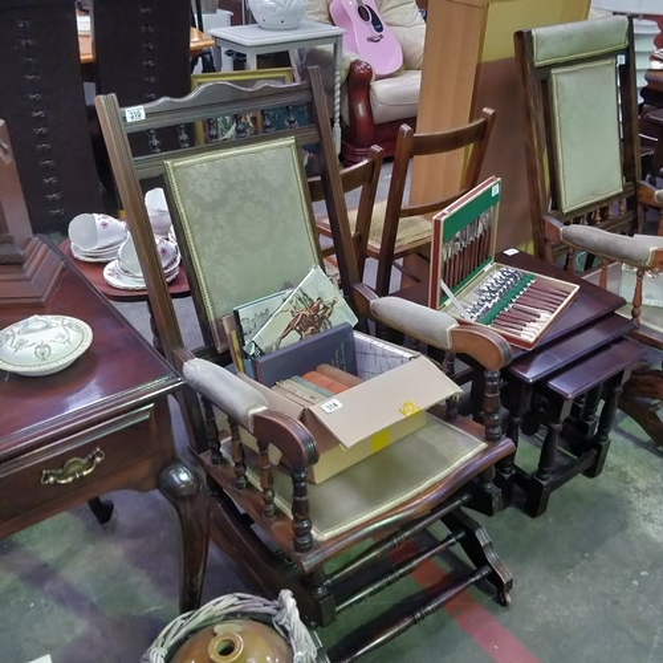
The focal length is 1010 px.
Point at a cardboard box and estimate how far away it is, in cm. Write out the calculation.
Position in the image: (366, 406)
Edge pixels: (255, 448), (440, 371)
Size in pixels = √((440 - 255)² + (448 - 371)²) = 200 px
Physical size ≈ 39.8 cm
Depth = focal length · physical size / size in pixels = 1010 · 39.8 / 200 = 201.0 cm
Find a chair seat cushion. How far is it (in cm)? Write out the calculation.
Position in the image: (379, 479)
Edge pixels: (284, 511), (483, 442)
Size in pixels = √((483 - 284)² + (511 - 442)²) = 211 px
Physical size ≈ 42.6 cm
Depth = focal length · physical size / size in pixels = 1010 · 42.6 / 211 = 203.9 cm
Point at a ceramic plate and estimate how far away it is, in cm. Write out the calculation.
Position in the image: (129, 280)
Edge pixels: (104, 276), (174, 279)
Size in pixels = √((174 - 104)² + (279 - 276)²) = 70 px
Physical size ≈ 16.0 cm
Depth = focal length · physical size / size in pixels = 1010 · 16.0 / 70 = 230.9 cm
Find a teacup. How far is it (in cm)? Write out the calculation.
Position in the image: (134, 263)
Edge pixels: (118, 260), (178, 251)
Size in pixels = √((178 - 118)² + (260 - 251)²) = 61 px
Physical size ≈ 13.8 cm
Depth = focal length · physical size / size in pixels = 1010 · 13.8 / 61 = 228.5 cm
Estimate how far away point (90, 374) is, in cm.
182.2
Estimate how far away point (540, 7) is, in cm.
283.7
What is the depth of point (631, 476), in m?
2.67
